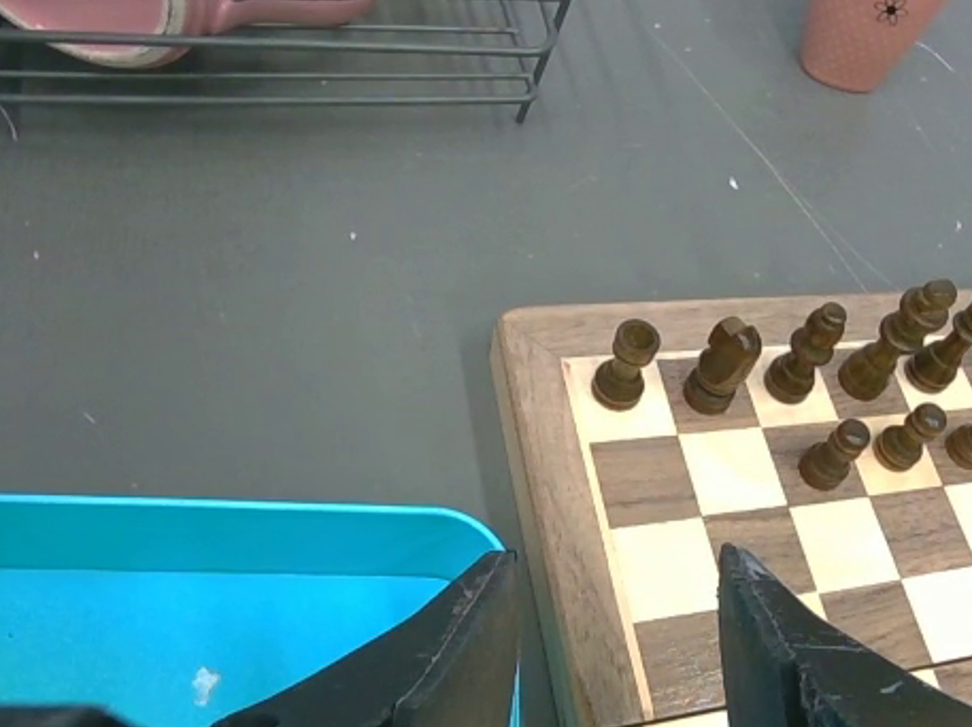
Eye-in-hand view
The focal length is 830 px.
After a pan to centre the dark pawn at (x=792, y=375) that stops halfway, on which side of centre does the dark pawn remain, right or left? Return JSON.
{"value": "right"}
Panning which way, right or left, would be sensible if you want the dark pawn centred in the shot? Return JSON.
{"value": "right"}
